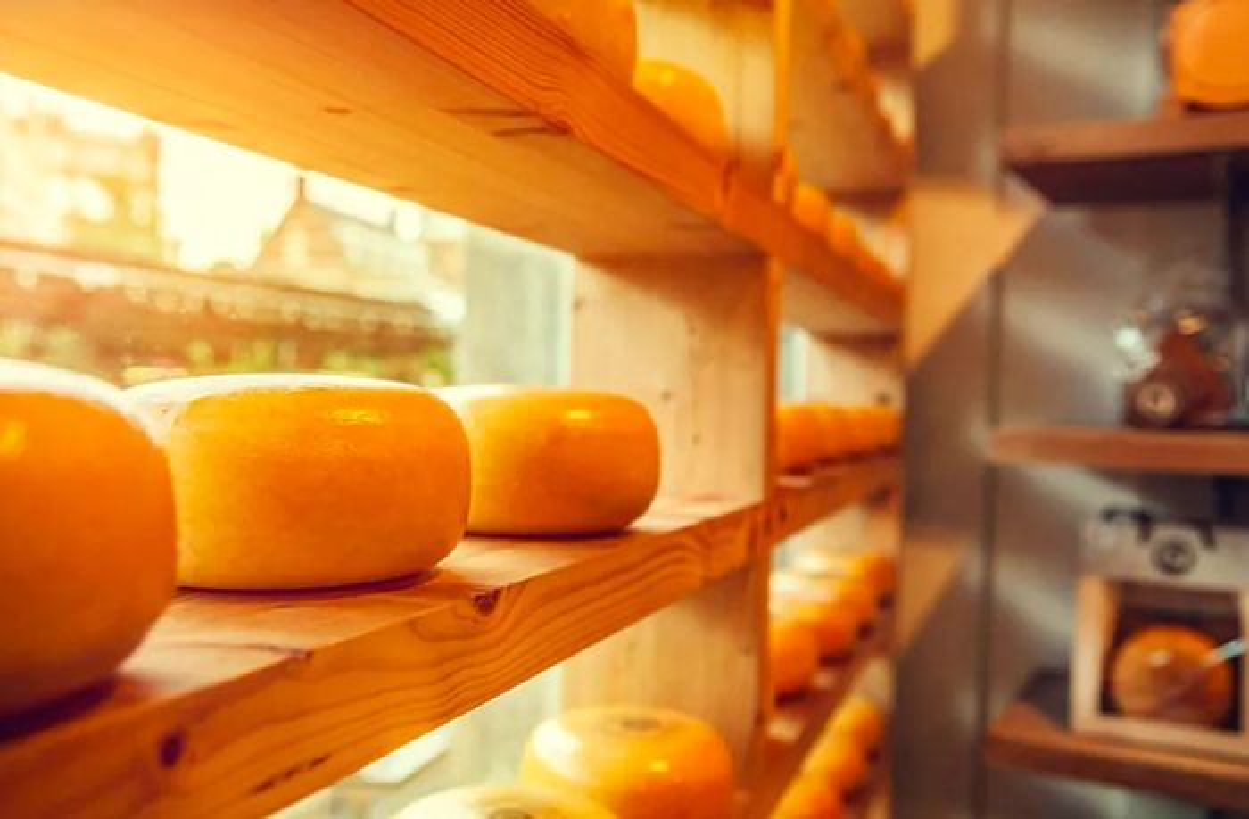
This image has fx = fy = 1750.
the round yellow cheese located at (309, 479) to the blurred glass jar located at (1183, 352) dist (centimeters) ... 186
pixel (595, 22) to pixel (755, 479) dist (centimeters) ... 65
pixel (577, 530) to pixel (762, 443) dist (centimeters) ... 44
